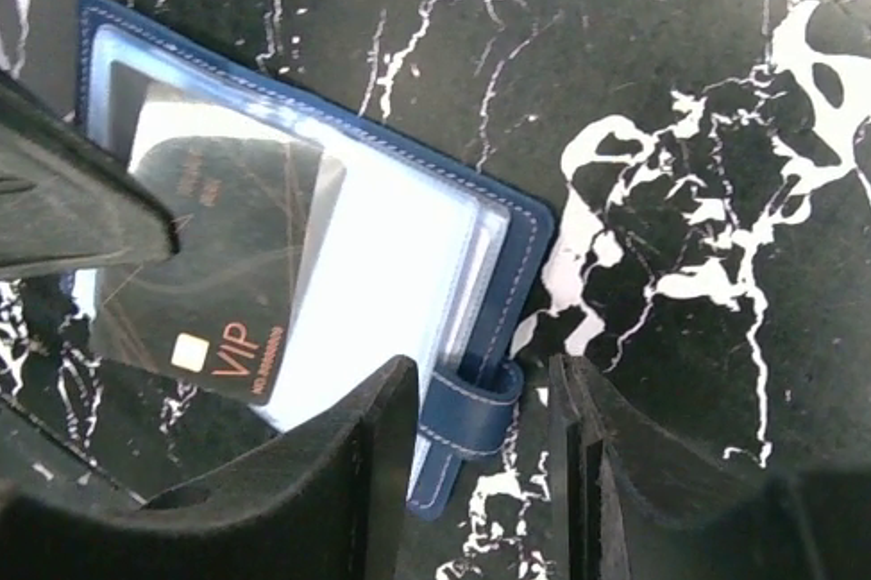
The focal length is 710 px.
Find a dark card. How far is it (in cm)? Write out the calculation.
Position in the image: (202, 317)
Opposite edges: (178, 375), (226, 139)
Apparent span = sqrt((226 - 178)^2 + (375 - 139)^2) = 241 px
True span ≈ 7.2 cm
Distance = focal length * true span / apparent span = 710 * 7.2 / 241 = 21.2 cm
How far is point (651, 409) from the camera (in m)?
0.177
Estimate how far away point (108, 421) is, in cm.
26.8
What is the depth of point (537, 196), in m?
0.172
